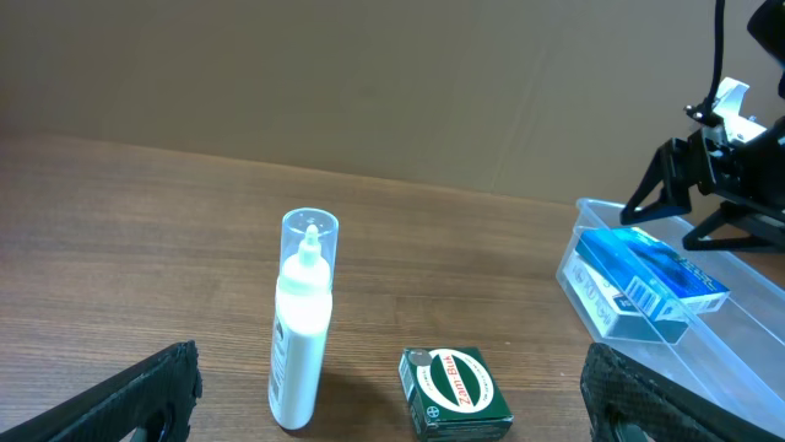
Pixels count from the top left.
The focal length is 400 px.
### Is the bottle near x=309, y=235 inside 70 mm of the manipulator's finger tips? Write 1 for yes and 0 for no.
0

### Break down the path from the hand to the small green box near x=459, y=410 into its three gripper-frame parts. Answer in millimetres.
44 mm to the right, then 153 mm down, then 109 mm forward

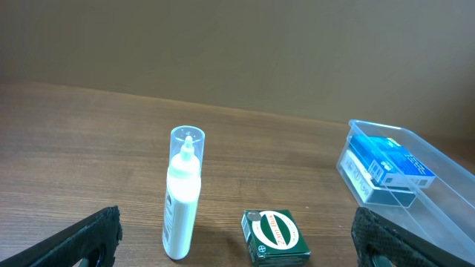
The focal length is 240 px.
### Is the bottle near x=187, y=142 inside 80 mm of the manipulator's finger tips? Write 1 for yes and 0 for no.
0

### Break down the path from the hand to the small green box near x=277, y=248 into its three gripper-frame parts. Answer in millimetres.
44 mm to the right, then 153 mm down, then 109 mm forward

